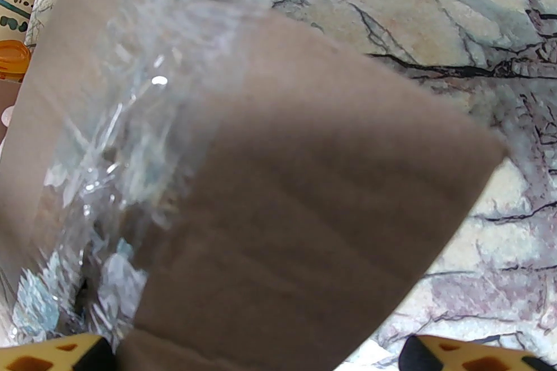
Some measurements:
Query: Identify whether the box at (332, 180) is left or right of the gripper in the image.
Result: right
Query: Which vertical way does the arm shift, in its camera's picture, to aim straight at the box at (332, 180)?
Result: up
